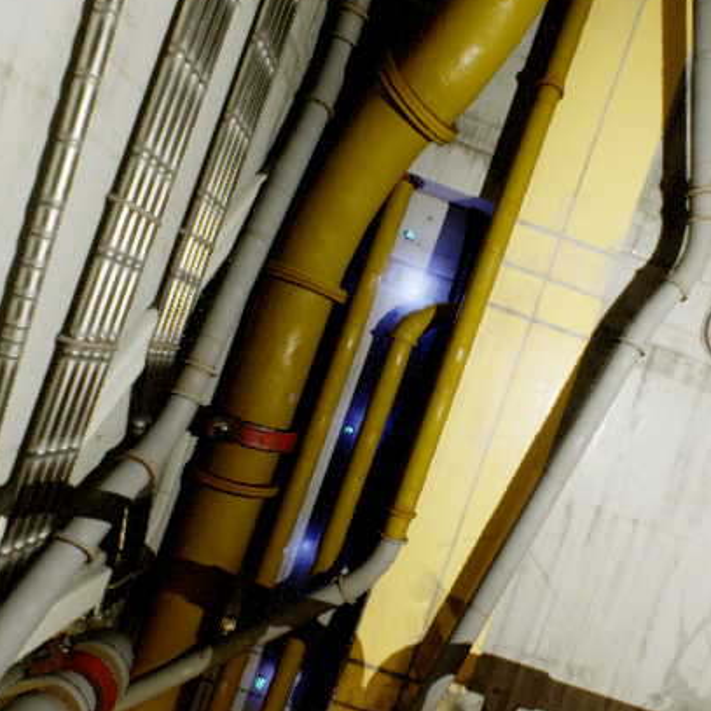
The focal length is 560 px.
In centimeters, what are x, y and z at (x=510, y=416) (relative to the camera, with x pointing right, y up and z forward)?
(167, -66, 576)

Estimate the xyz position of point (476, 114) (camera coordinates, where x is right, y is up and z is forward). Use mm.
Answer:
(1307, 2533, 5966)

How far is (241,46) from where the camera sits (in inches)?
175

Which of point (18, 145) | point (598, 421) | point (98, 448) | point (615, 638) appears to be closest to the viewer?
point (18, 145)

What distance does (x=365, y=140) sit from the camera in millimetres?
5485

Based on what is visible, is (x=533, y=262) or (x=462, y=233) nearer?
(x=533, y=262)

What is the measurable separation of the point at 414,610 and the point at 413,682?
769 mm

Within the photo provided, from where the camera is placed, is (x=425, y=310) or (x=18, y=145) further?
(x=425, y=310)

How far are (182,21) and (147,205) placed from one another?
1035mm

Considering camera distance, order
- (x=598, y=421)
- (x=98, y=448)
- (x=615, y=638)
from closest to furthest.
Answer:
1. (x=98, y=448)
2. (x=598, y=421)
3. (x=615, y=638)

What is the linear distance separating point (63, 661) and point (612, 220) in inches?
248

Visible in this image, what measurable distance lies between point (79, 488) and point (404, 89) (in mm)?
4156

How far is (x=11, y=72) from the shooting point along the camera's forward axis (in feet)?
8.64

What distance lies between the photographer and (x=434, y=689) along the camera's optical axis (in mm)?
5203

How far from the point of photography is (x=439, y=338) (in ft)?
20.5

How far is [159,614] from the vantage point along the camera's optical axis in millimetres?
5779

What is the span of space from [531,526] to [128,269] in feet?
13.2

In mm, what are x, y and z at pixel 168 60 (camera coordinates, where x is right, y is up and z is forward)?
(-1017, 1651, 3471)

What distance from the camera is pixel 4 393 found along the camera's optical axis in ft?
9.81

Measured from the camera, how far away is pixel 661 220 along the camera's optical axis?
5.71m

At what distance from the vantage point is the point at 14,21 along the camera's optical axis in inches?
101

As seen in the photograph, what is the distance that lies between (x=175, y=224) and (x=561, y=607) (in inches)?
204

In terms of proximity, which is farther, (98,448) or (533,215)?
(533,215)
